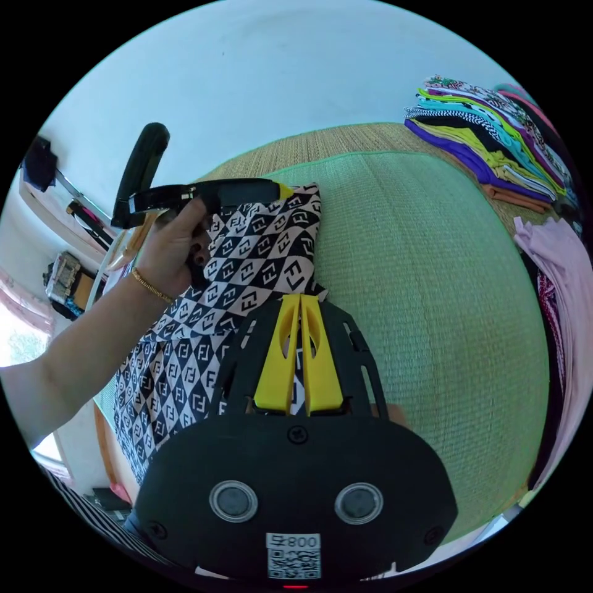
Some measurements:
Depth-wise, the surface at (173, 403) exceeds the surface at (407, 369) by 3 inches.
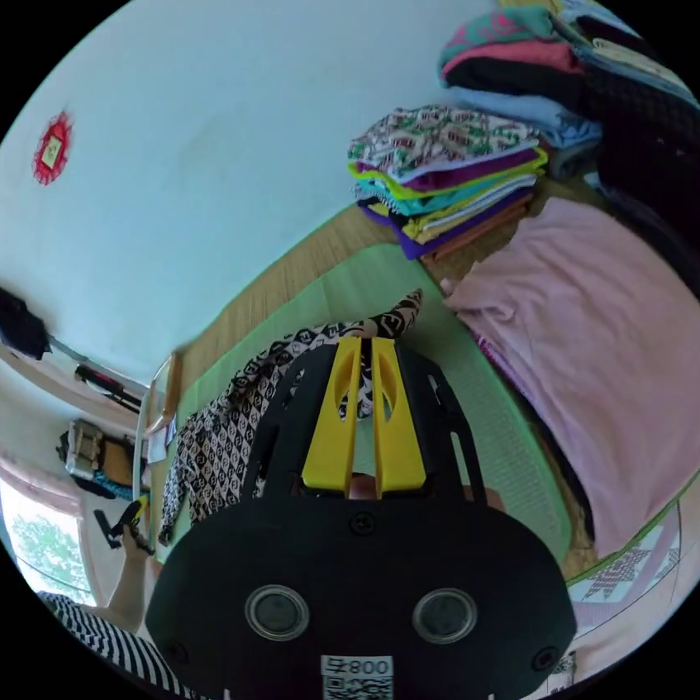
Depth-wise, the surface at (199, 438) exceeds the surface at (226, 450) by 4 inches.
